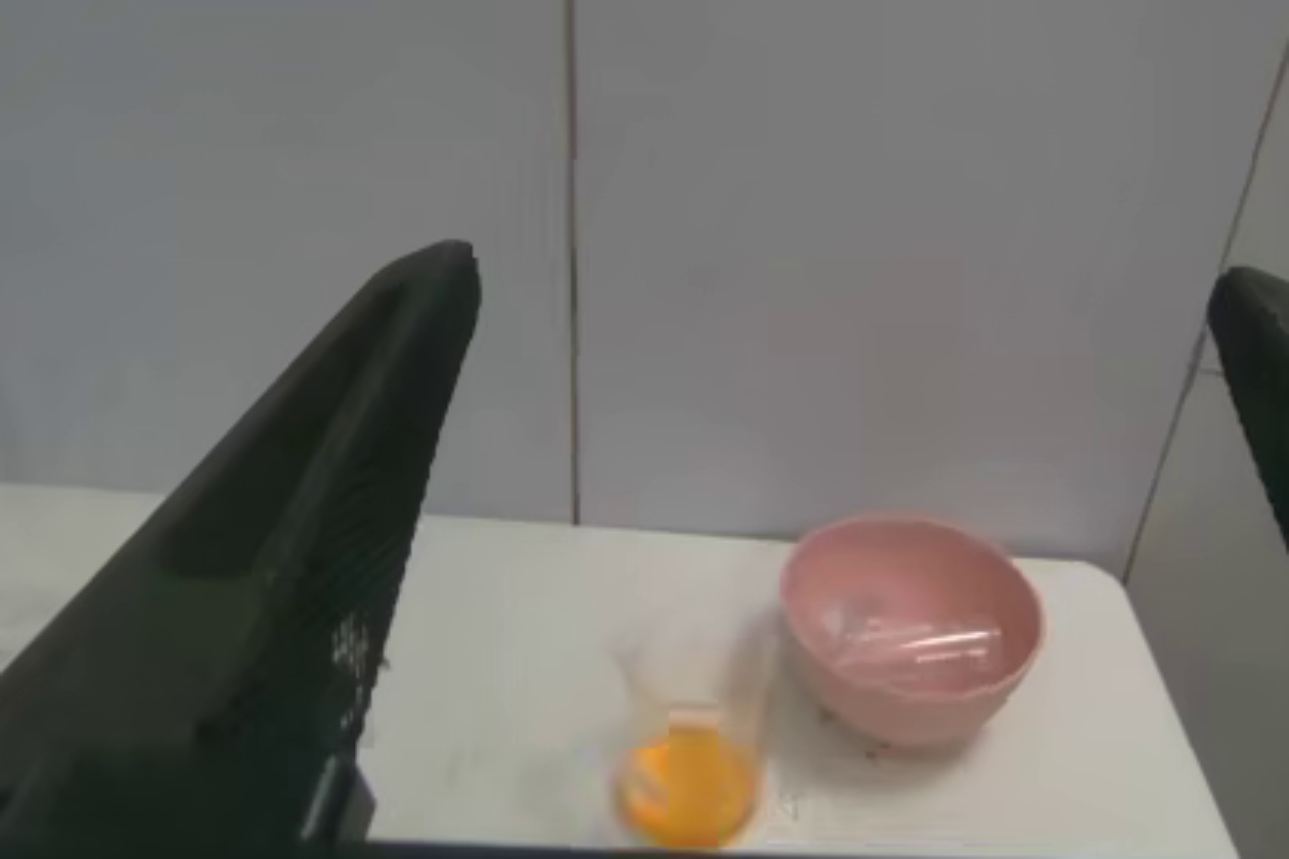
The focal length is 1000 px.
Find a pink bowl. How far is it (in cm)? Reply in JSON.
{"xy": [900, 562], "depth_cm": 63.0}
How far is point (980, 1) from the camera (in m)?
0.541
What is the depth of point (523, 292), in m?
0.630
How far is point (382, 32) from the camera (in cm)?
55.7
